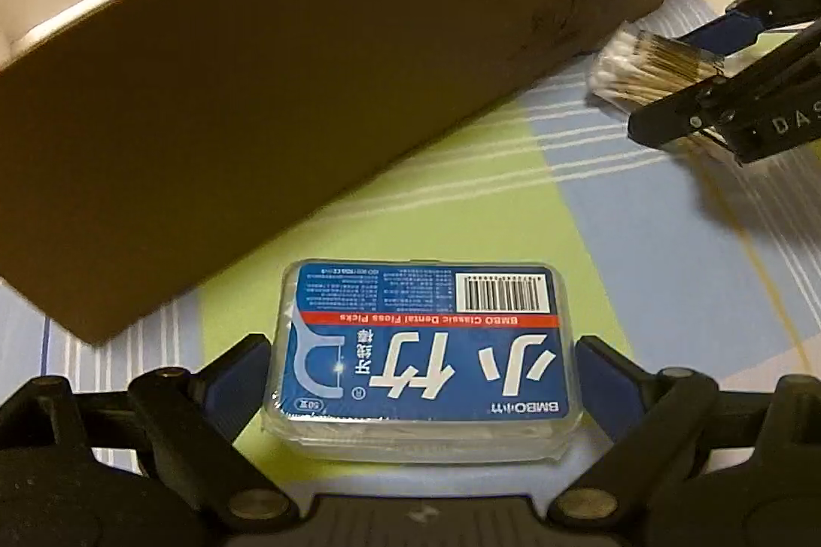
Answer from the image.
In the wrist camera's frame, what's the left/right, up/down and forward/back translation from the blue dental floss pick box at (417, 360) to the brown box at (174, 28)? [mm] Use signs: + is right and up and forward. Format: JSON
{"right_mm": -60, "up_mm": 84, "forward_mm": -16}
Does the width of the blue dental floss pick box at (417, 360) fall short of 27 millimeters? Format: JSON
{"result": false}
